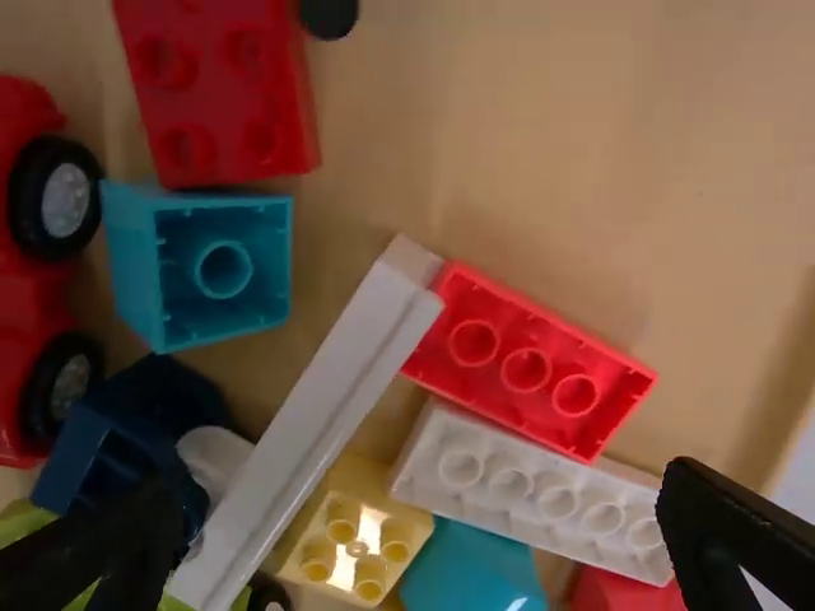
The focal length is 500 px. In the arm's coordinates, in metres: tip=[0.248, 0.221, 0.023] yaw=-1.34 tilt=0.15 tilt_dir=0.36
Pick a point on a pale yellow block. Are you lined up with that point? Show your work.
Pale yellow block: pixel (353, 536)
Going straight down, the gripper lands at: (423, 396)
Error right in the picture ≈ -0.020 m
Error up in the picture ≈ -0.040 m
Picture right, in the arm's axes = (cos(yaw), sin(yaw)) = (cos(-1.34), sin(-1.34)) = (0.229, -0.973)
Picture up, in the arm's axes = (-sin(yaw), cos(yaw)) = (0.973, 0.229)
Move = error right · picture right + error up · picture up = -0.020 · (0.229, -0.973) + (-0.040) · (0.973, 0.229) = (-0.044, 0.010) m
New position = tip + move = (0.248, 0.221) + (-0.044, 0.010) = (0.204, 0.231) m
Length of the move = √((-0.044)² + 0.010²) = 0.045 m
Lined up (within 0.02 m)? 0.045 ≥ 0.02, so no
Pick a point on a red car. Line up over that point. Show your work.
Red car: pixel (38, 255)
Going straight down, the gripper lands at: (423, 396)
Error right in the picture ≈ -0.084 m
Error up in the picture ≈ 0.041 m
Picture right, in the arm's axes = (cos(yaw), sin(yaw)) = (cos(-1.34), sin(-1.34)) = (0.229, -0.973)
Picture up, in the arm's axes = (-sin(yaw), cos(yaw)) = (0.973, 0.229)
Move = error right · picture right + error up · picture up = -0.084 · (0.229, -0.973) + 0.041 · (0.973, 0.229) = (0.021, 0.091) m
New position = tip + move = (0.248, 0.221) + (0.021, 0.091) = (0.269, 0.312) m
Length of the move = √(0.021² + 0.091²) = 0.093 m
Lined up already (within 0.02 m)? 0.093 ≥ 0.02, so no
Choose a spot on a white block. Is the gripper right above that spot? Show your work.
White block: pixel (529, 489)
Going straight down, the gripper lands at: (423, 396)
Error right in the picture ≈ 0.030 m
Error up in the picture ≈ -0.030 m
Picture right, in the arm's axes = (cos(yaw), sin(yaw)) = (cos(-1.34), sin(-1.34)) = (0.229, -0.973)
Picture up, in the arm's axes = (-sin(yaw), cos(yaw)) = (0.973, 0.229)
Move = error right · picture right + error up · picture up = 0.030 · (0.229, -0.973) + (-0.030) · (0.973, 0.229) = (-0.022, -0.036) m
New position = tip + move = (0.248, 0.221) + (-0.022, -0.036) = (0.226, 0.185) m
Length of the move = √((-0.022)² + (-0.036)²) = 0.042 m
Lined up (within 0.02 m)? 0.042 ≥ 0.02, so no
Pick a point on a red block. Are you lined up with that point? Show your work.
Red block: pixel (529, 360)
Going straight down, the gripper lands at: (423, 396)
Error right in the picture ≈ 0.028 m
Error up in the picture ≈ 0.009 m
Picture right, in the arm's axes = (cos(yaw), sin(yaw)) = (cos(-1.34), sin(-1.34)) = (0.229, -0.973)
Picture up, in the arm's axes = (-sin(yaw), cos(yaw)) = (0.973, 0.229)
Move = error right · picture right + error up · picture up = 0.028 · (0.229, -0.973) + 0.009 · (0.973, 0.229) = (0.015, -0.025) m
New position = tip + move = (0.248, 0.221) + (0.015, -0.025) = (0.263, 0.196) m
Length of the move = √(0.015² + (-0.025)²) = 0.029 m
Lined up (within 0.02 m)? 0.029 ≥ 0.02, so no
